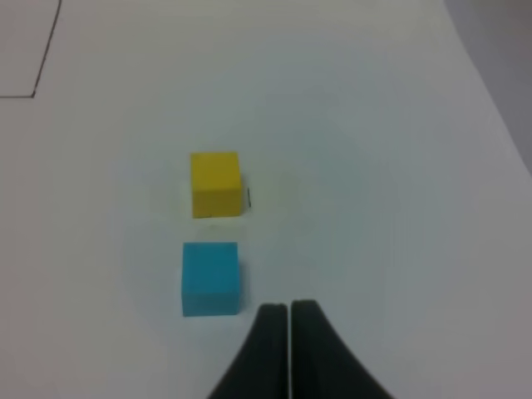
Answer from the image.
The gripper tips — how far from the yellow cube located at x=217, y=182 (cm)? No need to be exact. 28
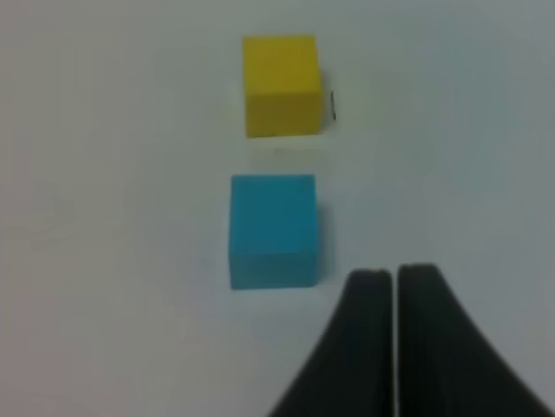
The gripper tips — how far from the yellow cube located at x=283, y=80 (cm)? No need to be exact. 28
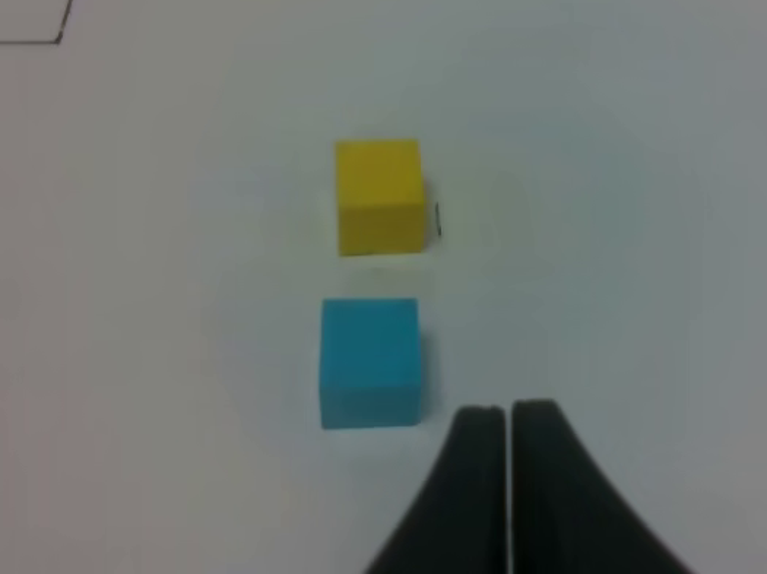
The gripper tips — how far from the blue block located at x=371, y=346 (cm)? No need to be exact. 23
